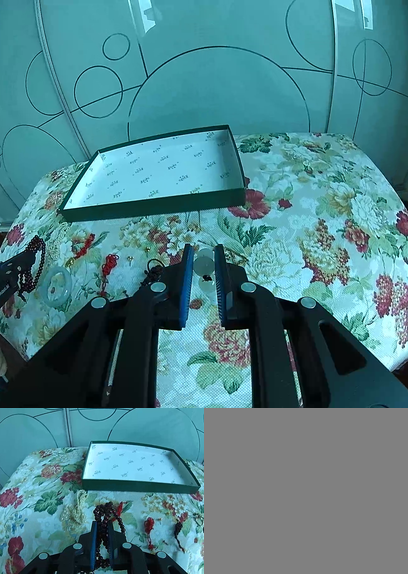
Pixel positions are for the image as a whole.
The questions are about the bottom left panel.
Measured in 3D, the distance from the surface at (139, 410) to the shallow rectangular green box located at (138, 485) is 31 centimeters.
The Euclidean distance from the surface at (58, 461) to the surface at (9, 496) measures 20 centimeters.
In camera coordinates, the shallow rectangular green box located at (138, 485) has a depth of 24 centimeters.
